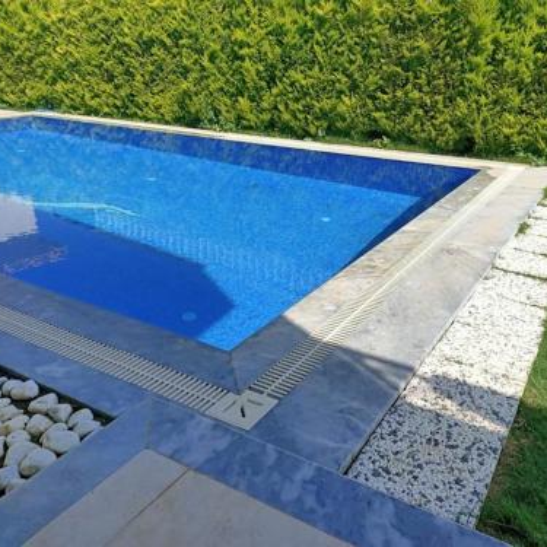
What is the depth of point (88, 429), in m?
2.895
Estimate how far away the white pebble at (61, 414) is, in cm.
301.0
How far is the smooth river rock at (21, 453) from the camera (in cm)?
275.2
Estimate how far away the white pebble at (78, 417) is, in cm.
297.7
